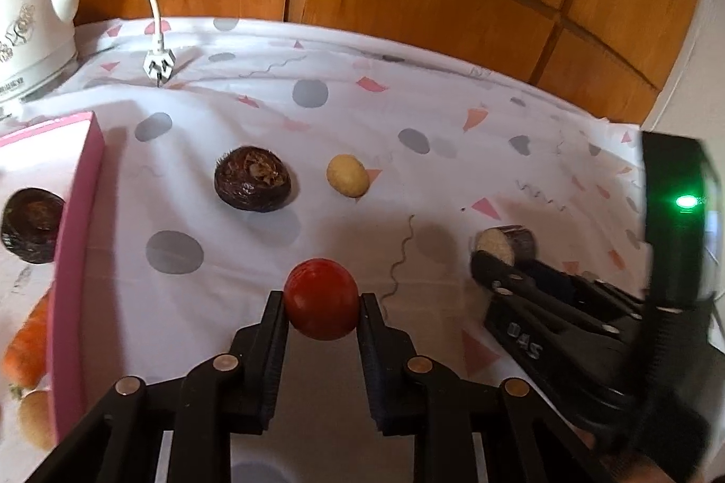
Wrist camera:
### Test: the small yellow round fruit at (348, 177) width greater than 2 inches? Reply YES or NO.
NO.

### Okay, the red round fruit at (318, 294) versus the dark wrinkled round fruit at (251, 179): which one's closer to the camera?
The red round fruit.

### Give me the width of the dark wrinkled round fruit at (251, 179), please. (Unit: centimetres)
About 4.4 centimetres.

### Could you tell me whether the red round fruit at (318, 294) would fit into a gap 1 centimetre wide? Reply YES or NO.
NO.

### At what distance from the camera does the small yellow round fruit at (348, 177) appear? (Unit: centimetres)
About 20.1 centimetres.

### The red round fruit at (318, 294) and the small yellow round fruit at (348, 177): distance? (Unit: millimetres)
About 110 millimetres.

